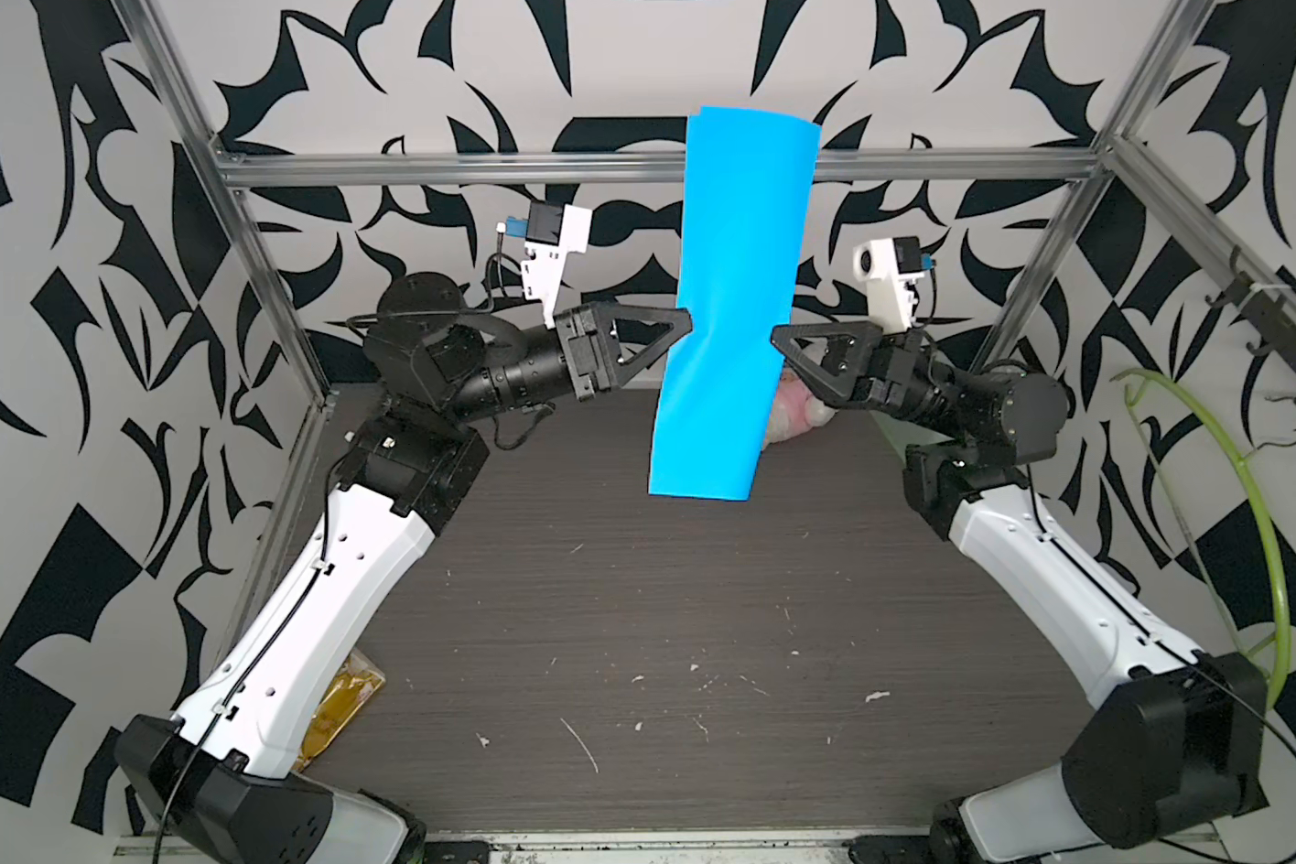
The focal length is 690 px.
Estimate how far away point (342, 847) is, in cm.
55.6
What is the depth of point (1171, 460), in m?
0.848
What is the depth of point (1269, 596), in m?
0.655
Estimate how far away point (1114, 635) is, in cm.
46.3
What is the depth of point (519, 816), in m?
0.806
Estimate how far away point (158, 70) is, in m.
0.824
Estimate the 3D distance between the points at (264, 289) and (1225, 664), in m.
1.198
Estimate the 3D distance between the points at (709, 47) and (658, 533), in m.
0.642
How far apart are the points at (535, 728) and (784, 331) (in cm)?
58.1
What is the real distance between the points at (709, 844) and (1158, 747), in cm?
50.5
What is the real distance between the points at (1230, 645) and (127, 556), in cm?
119.7
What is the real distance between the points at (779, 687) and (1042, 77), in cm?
83.3
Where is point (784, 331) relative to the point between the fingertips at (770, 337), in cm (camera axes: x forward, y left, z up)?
-0.2, -1.1, 0.4
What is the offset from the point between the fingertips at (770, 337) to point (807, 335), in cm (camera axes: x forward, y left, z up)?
-0.1, -3.0, 0.1
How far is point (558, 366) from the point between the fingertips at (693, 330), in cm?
11.0
